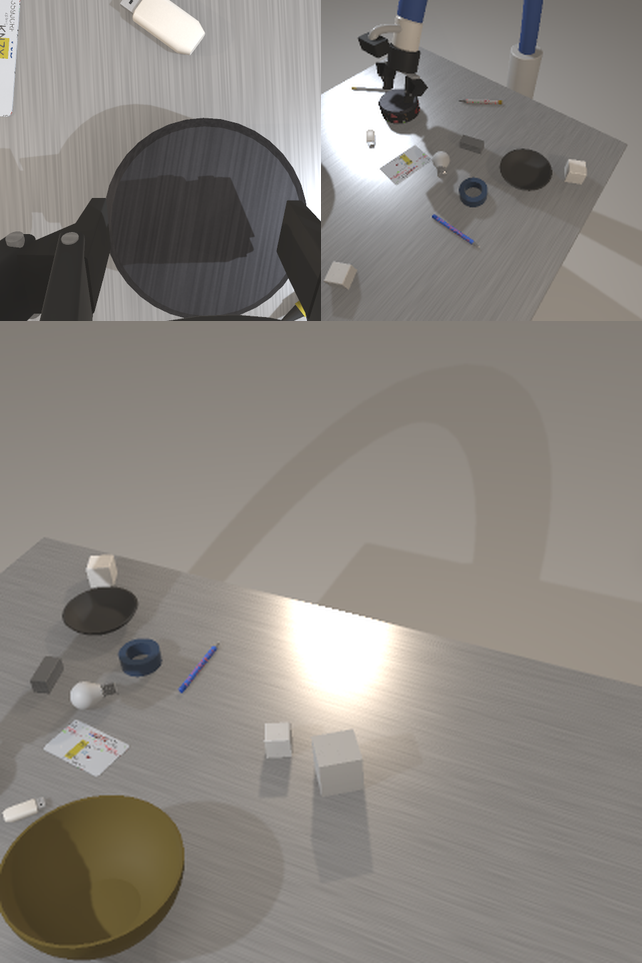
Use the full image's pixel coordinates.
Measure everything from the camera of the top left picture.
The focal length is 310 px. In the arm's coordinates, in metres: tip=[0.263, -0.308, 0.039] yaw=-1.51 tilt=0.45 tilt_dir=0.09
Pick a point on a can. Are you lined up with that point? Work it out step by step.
Can: at (201, 217)
Spot straight below the gripper: (191, 217)
Offset right in the image ≈ 0.004 m
Offset up in the image ≈ 0.000 m
Image right, in the arm's axes = (cos(yaw), sin(yaw)) = (cos(-1.51), sin(-1.51)) = (0.061, -0.998)
Image up, in the arm's axes = (-sin(yaw), cos(yaw)) = (0.998, 0.061)
Move = offset right × image right + offset up × image up = 0.004 × (0.061, -0.998) + 0.000 × (0.998, 0.061) = (0.000, -0.004) m
New position = tip + move = (0.263, -0.308) + (0.000, -0.004) = (0.263, -0.312) m
Distance to move = √(0.000² + (-0.004)²) = 0.004 m
Lined up (within 0.02 m)? 0.004 < 0.02, so yes
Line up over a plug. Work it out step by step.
Plug: at (166, 23)
Spot straight below the gripper: (191, 217)
Offset right in the image ≈ -0.012 m
Offset up in the image ≈ 0.091 m
Image right, in the arm's axes = (cos(yaw), sin(yaw)) = (cos(-1.51), sin(-1.51)) = (0.061, -0.998)
Image up, in the arm's axes = (-sin(yaw), cos(yaw)) = (0.998, 0.061)
Move = offset right × image right + offset up × image up = -0.012 × (0.061, -0.998) + 0.091 × (0.998, 0.061) = (0.090, 0.018) m
New position = tip + move = (0.263, -0.308) + (0.090, 0.018) = (0.353, -0.290) m
Distance to move = √(0.090² + 0.018²) = 0.092 m
Lined up before moving (within 0.02 m)? 0.092 ≥ 0.02, so no
